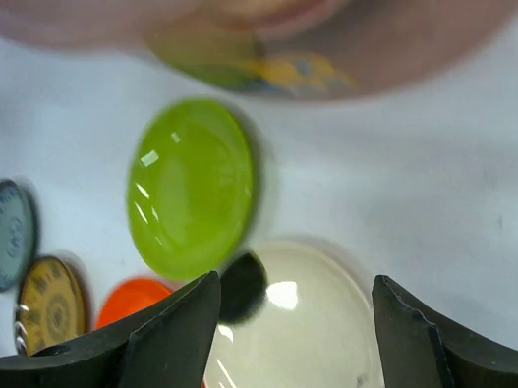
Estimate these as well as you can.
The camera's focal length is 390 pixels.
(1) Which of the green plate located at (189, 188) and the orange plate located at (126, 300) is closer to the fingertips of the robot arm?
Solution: the green plate
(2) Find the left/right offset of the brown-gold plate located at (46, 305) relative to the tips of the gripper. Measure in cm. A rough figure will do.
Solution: 31cm to the left
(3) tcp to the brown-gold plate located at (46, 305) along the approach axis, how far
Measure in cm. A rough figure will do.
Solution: about 14cm
